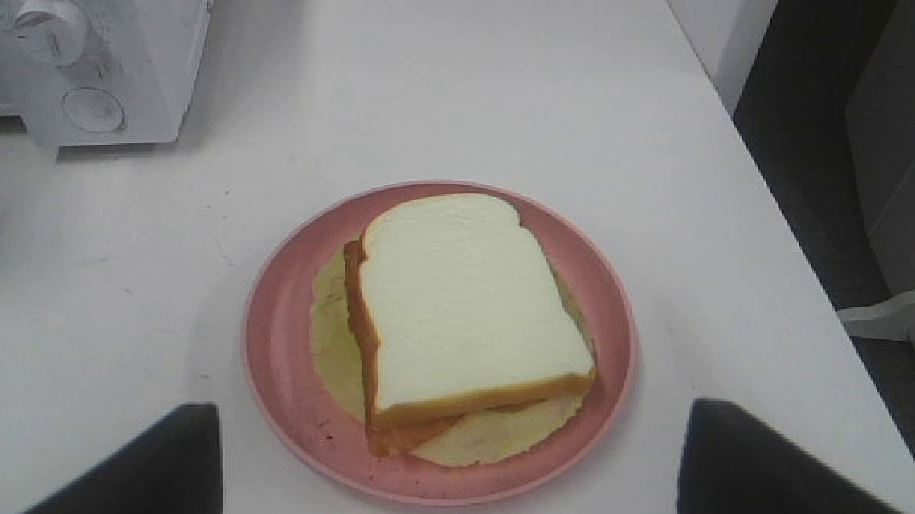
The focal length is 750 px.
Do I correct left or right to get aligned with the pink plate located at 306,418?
Left.
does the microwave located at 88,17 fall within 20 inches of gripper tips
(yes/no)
Yes.
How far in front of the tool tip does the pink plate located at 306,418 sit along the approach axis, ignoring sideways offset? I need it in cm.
22.9 centimetres.
